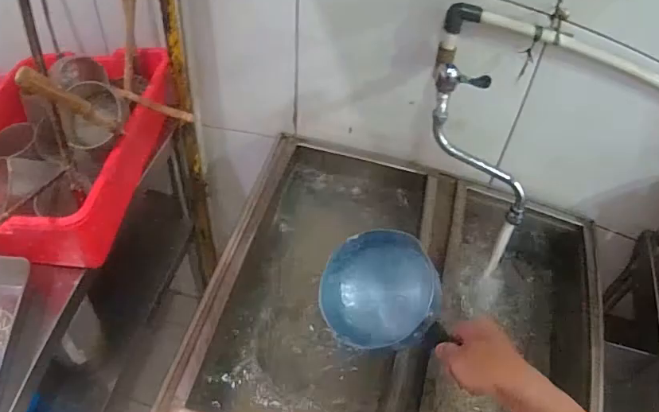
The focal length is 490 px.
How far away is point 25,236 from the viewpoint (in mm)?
598

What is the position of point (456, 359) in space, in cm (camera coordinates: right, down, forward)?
(13.2, 15.2, 47.0)

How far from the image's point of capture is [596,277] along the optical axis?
0.796 metres

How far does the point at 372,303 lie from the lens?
694 mm

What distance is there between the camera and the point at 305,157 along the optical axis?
949mm

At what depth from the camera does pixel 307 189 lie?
0.941 meters

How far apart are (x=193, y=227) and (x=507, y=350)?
34.68 inches

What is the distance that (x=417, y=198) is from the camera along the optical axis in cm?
93.8

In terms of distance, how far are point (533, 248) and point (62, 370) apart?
965 mm

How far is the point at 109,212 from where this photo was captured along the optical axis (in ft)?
2.247

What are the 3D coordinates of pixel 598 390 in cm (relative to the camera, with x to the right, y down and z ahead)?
(44.0, 26.8, 65.9)

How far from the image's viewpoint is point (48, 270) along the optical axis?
2.155 feet

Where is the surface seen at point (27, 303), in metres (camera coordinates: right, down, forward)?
(-0.439, 0.129, 0.607)

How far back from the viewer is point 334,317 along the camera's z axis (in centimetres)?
66.8
